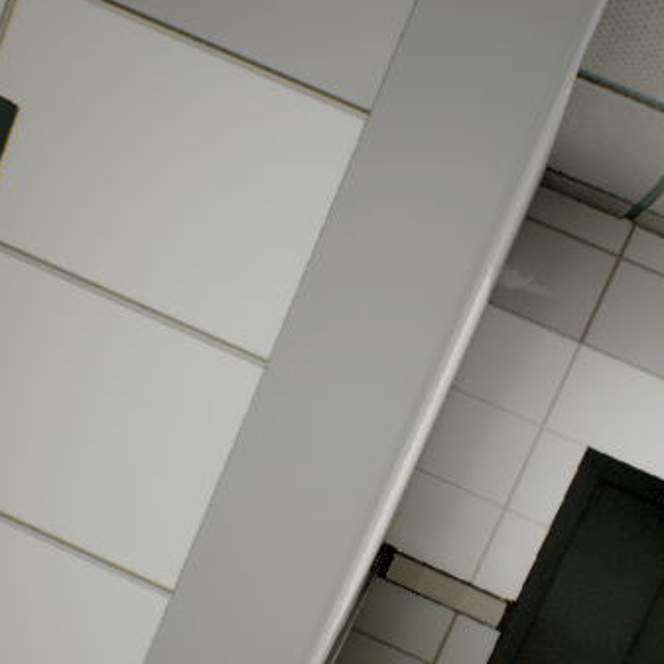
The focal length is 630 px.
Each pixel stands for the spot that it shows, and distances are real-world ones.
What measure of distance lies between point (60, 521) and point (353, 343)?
0.70 m

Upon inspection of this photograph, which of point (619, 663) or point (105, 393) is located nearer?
point (105, 393)

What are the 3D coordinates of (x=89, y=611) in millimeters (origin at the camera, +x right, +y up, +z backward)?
(-479, -572, -1307)

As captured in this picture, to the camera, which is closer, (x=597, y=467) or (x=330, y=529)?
(x=330, y=529)

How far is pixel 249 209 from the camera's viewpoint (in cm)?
128

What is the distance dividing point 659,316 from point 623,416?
1.87 feet

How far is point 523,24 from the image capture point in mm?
1149

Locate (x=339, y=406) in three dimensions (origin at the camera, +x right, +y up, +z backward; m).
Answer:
(0.02, -0.15, -1.19)

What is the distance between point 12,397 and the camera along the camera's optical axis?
1367 mm

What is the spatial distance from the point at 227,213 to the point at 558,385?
251 centimetres

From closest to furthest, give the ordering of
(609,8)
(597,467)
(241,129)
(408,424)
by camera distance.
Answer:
(408,424)
(241,129)
(609,8)
(597,467)

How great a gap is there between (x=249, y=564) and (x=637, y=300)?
277 cm

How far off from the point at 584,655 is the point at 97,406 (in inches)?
126

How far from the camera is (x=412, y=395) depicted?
1.16 meters

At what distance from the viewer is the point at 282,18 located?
1.28m

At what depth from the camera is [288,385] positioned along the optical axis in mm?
1210

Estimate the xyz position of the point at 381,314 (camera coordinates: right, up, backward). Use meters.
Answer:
(0.10, 0.03, -1.18)

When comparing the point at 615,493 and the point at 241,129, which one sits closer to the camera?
the point at 241,129

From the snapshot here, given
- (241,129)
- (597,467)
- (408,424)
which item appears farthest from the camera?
(597,467)

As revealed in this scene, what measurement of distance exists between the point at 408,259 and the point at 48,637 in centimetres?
105

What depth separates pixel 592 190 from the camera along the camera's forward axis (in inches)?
120

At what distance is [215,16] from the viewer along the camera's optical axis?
1.31m

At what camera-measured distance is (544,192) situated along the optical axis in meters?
3.37
